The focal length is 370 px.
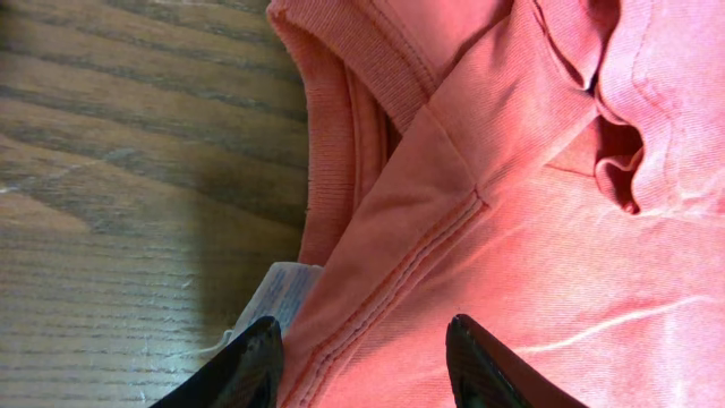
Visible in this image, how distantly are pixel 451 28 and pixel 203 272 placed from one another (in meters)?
0.108

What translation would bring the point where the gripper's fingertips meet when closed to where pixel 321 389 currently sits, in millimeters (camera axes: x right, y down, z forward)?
(-12, 18, 8)

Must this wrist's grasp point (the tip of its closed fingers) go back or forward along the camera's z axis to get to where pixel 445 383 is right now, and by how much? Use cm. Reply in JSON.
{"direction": "forward", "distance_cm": 2.5}

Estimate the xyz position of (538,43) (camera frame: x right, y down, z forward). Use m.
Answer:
(0.052, -0.048, 0.109)

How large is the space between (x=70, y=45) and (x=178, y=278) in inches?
2.94

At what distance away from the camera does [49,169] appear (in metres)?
0.105

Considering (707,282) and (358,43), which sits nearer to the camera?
(358,43)

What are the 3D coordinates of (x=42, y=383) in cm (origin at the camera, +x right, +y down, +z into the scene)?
(-9.3, 5.2, 10.5)

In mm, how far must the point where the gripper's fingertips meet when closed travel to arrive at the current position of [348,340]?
5

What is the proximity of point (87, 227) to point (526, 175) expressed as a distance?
13.2cm

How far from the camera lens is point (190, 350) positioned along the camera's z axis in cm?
11.2

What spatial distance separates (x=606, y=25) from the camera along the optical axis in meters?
0.104

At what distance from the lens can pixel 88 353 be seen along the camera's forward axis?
0.107 m

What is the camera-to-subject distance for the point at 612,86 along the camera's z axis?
106 millimetres

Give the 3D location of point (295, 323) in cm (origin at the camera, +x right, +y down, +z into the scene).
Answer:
(-1.9, 3.2, 10.1)

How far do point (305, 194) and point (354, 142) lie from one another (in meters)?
0.023

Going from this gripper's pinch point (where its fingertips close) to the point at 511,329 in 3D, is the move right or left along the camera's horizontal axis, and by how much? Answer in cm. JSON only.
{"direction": "right", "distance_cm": 5.0}

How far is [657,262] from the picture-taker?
0.132 meters

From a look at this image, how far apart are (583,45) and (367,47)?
63mm

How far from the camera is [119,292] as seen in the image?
0.356 feet

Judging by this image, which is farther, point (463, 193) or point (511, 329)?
point (511, 329)

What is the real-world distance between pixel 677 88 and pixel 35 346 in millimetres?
202

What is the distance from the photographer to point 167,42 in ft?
0.363

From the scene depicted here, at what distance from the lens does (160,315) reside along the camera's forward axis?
0.363 feet

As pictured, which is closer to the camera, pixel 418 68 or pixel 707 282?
pixel 418 68
